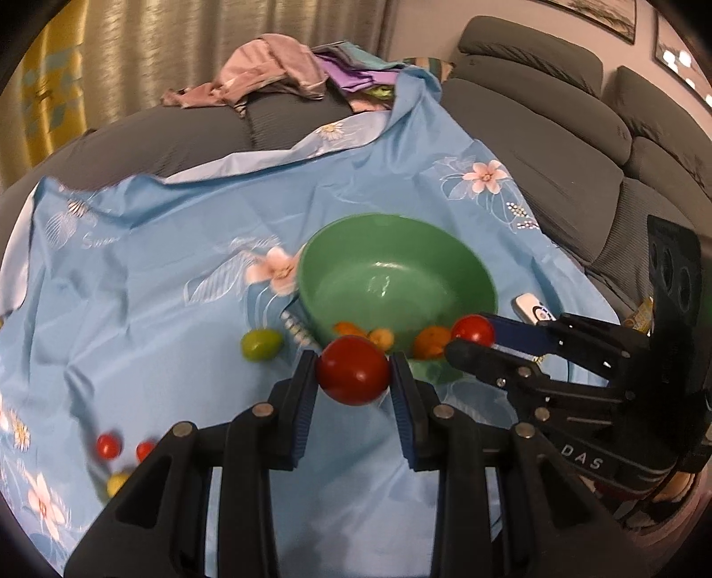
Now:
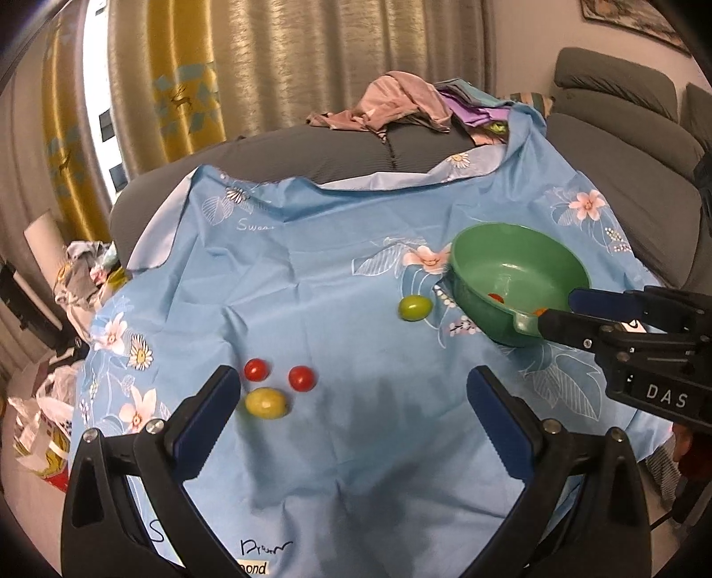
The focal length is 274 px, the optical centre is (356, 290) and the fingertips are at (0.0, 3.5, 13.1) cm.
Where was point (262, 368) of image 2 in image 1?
[113, 444]
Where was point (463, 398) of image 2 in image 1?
[334, 473]
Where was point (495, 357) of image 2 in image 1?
[365, 414]
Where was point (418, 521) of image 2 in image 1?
out of view
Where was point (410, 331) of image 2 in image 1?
[260, 378]
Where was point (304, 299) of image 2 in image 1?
[139, 345]
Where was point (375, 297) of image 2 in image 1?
[217, 331]
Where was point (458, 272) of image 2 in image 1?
[304, 298]
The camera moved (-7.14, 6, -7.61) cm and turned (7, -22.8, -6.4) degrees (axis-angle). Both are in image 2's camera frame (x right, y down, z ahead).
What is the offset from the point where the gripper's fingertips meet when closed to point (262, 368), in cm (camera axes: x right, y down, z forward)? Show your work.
In image 1: (113, 444)
Lens distortion: too large to triangulate
Depth by eye ≈ 29.0 cm
Right of the camera ≈ -10.7 cm
Down from the camera ≈ 8.9 cm
Offset = (right, down, depth) − fingertips = (-10.7, 8.9, 29.0) − (0.0, 3.5, 13.1) = (-10.7, 5.4, 15.9) cm
If I closed now, would that point be between the fingertips? no
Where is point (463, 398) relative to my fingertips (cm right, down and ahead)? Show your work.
In image 1: (334, 473)
Lens distortion: too large to triangulate
Depth by eye ≈ 24.2 cm
Right of the camera ≈ 10.6 cm
Down from the camera ≈ 10.7 cm
Offset = (right, down, depth) − fingertips = (10.6, 10.7, 24.2) − (0.0, 3.5, 13.1) = (10.6, 7.2, 11.1) cm
If I closed now, would that point be between the fingertips? no
